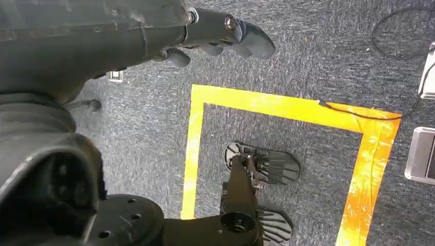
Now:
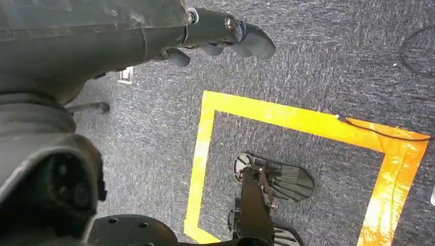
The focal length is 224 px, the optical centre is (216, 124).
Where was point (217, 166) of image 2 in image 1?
[209, 157]
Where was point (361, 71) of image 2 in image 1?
[338, 57]
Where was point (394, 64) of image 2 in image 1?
[367, 49]
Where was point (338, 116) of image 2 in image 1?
[319, 101]
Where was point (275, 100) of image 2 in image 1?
[260, 90]
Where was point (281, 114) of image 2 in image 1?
[266, 102]
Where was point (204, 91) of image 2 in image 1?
[193, 85]
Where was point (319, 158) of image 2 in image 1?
[303, 142]
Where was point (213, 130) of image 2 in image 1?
[203, 123]
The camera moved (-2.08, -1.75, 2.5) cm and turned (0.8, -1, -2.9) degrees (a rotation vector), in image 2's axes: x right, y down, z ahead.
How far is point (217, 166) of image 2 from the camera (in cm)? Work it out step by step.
In image 1: (209, 157)
Lens distortion: small
Corrected for the turn = (209, 157) rotated by (-0.8, 1, 2.9) degrees = (211, 160)
Disparity in x = 211 - 217 = -6 px, too small to triangulate
Estimated depth ≈ 76.1 cm
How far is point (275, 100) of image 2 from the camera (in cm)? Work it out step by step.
In image 1: (260, 90)
Lens distortion: small
Corrected for the turn = (260, 90) rotated by (-0.8, 1, 2.9) degrees = (266, 95)
Disparity in x = 266 - 275 = -9 px, too small to triangulate
Estimated depth ≈ 61.9 cm
